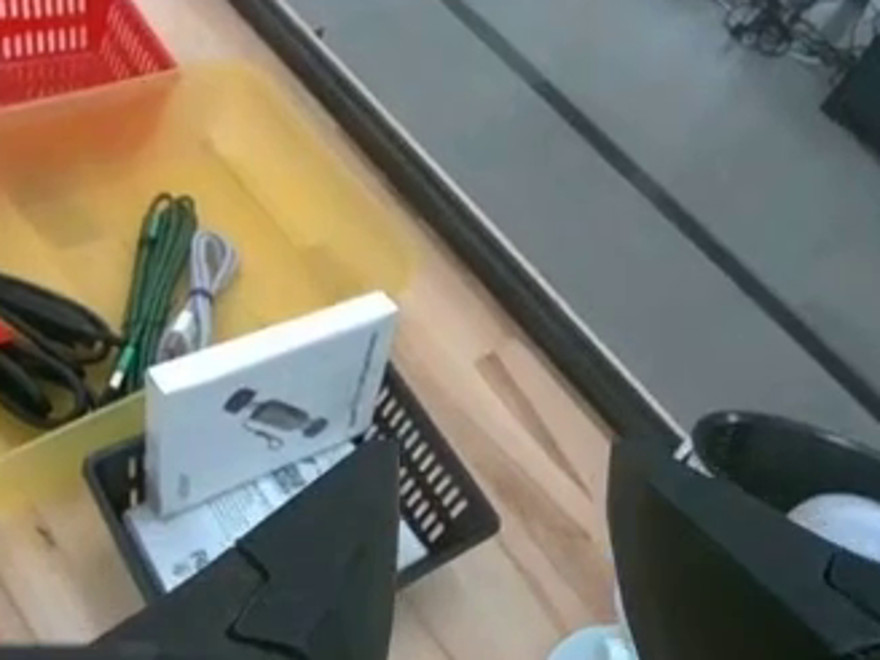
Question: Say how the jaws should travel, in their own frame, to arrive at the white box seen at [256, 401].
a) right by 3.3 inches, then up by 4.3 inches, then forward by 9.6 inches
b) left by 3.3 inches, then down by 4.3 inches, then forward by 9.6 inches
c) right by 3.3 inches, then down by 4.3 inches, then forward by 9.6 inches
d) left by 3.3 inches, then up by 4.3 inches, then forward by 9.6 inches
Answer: b) left by 3.3 inches, then down by 4.3 inches, then forward by 9.6 inches

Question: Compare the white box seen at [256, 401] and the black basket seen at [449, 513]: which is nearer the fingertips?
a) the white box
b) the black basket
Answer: a) the white box

